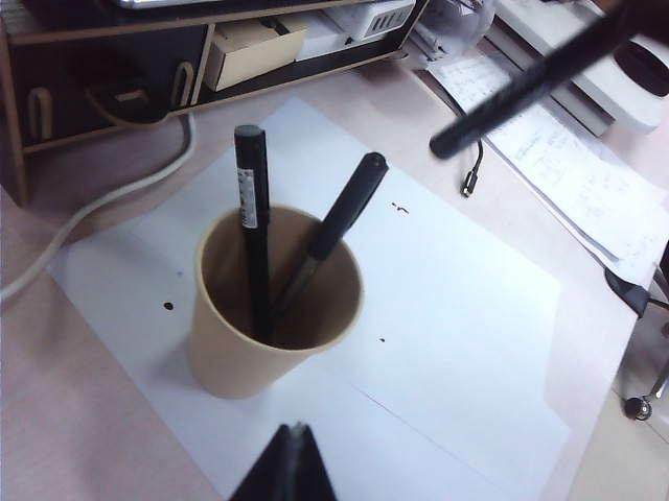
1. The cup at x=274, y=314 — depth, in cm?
roughly 24.7 centimeters
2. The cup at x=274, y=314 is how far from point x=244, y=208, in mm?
roughly 66 millimeters
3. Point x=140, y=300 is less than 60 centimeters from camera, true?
yes
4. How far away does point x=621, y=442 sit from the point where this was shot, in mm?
roughly 1357 millimeters
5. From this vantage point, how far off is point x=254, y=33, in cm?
roughly 32.1 centimeters
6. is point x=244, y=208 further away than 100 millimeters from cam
yes
